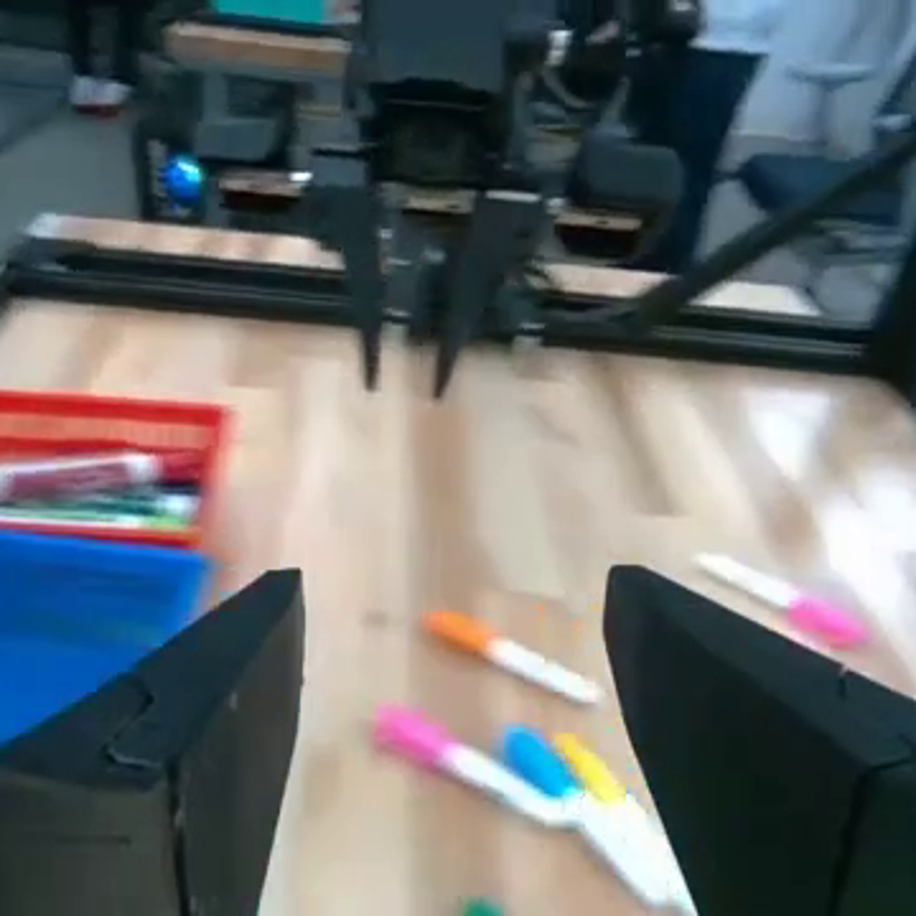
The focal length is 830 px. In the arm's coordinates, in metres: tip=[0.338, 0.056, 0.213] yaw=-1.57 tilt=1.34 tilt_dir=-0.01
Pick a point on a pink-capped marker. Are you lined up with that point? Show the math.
Pink-capped marker: at (820, 619)
Going straight down, the gripper lands: below the picture
Gap right in the picture ≈ 0.226 m
Gap up in the picture ≈ 0.237 m
Picture right, in the arm's axes = (cos(yaw), sin(yaw)) = (cos(-1.57), sin(-1.57)) = (0.001, -1.000)
Picture up, in the arm's axes = (-sin(yaw), cos(yaw)) = (1.000, 0.001)
Move = gap right × picture right + gap up × picture up = 0.226 × (0.001, -1.000) + 0.237 × (1.000, 0.001) = (0.237, -0.226) m
Goal = tip + move = (0.338, 0.056) + (0.237, -0.226) = (0.575, -0.170) m
Length of the move = √(0.237² + (-0.226)²) = 0.327 m
Lined up (within 0.02 m)? 0.327 ≥ 0.02, so no
